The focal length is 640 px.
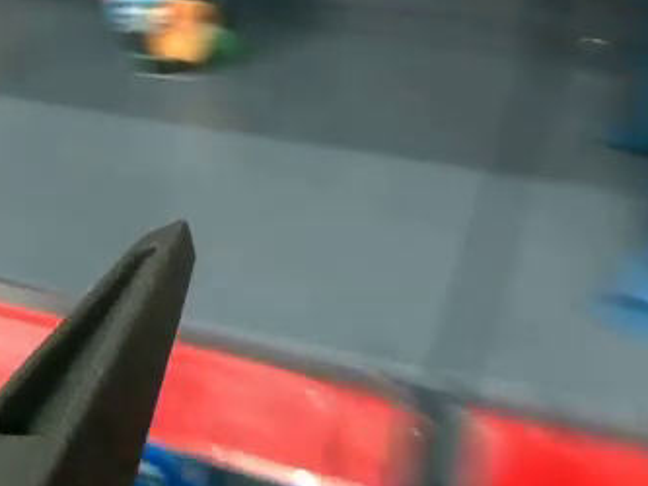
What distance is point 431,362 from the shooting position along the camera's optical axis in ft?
0.64

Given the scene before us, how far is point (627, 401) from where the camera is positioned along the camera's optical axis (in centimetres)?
17.6

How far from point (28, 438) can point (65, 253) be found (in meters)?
0.18

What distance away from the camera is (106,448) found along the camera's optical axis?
88 mm

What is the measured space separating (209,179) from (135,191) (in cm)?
3.1

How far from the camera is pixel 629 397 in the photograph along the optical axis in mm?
177

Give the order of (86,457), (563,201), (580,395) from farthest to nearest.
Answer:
(563,201), (580,395), (86,457)

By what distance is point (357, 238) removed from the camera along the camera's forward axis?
0.24 m

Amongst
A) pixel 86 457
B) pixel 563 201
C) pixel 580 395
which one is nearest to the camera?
pixel 86 457

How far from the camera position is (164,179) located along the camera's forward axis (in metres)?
0.28

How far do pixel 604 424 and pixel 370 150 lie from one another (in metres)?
0.16

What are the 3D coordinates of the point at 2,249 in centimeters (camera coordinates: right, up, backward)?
(-11.9, -0.3, -25.4)

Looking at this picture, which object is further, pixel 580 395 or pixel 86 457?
pixel 580 395

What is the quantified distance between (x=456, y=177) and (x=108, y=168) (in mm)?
153

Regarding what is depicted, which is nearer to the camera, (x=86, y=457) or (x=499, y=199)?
(x=86, y=457)

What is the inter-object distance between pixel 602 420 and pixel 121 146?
23.8cm

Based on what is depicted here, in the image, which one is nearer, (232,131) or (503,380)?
(503,380)

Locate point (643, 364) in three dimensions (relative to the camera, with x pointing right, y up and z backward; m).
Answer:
(0.098, -0.038, -0.185)

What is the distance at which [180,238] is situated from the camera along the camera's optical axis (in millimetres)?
123

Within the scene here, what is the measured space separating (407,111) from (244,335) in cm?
15.4

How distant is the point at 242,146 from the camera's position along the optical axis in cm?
30.0

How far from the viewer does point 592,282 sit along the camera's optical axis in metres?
0.21

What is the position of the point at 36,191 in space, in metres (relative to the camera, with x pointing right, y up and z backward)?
(-0.119, 0.021, -0.283)
